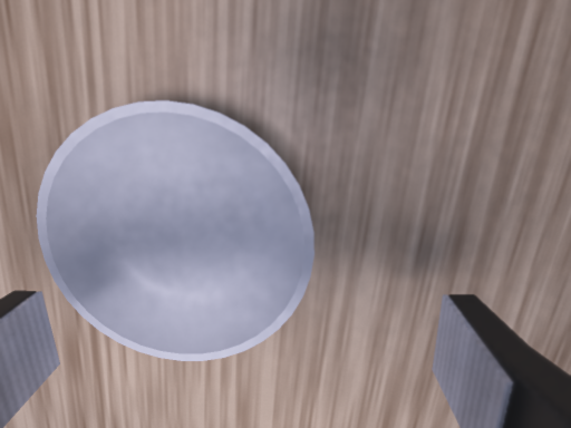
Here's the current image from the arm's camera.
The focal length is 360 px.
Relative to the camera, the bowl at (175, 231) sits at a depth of 12.6 cm.
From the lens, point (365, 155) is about 11.9 cm away.
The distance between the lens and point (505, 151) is 11.6 cm.
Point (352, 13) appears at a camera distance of 10.6 cm.
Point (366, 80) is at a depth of 11.2 cm.
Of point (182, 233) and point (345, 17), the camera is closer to point (345, 17).
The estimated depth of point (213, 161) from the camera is 11.7 cm.
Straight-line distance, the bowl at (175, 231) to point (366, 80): 8.1 cm.
